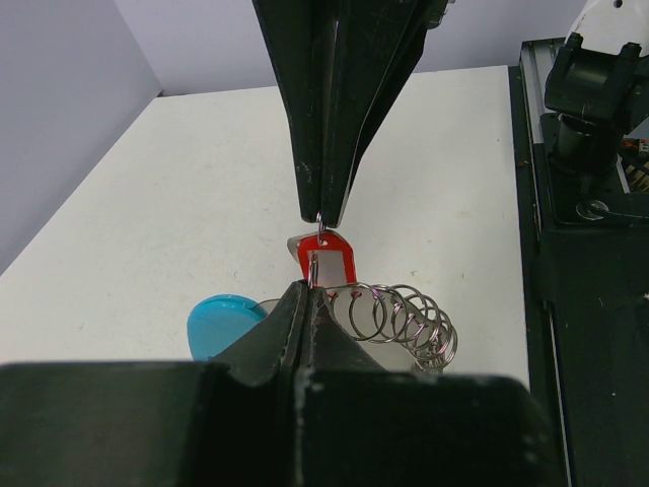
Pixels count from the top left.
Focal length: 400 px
Looking at this photo, what's the depth of the spot at pixel (446, 163)? 20.6 inches
Estimate the camera's range to the spot at pixel (254, 307). 6.3 inches
So how far away from us is the spot at pixel (502, 130) in this picture? 21.3 inches
How far does the camera sit from the spot at pixel (371, 336)? 6.6 inches
The spot at pixel (535, 209) — depth? 17.6 inches
Work out whether the spot at pixel (214, 179) or the spot at pixel (212, 15) is the more distant one. the spot at pixel (212, 15)
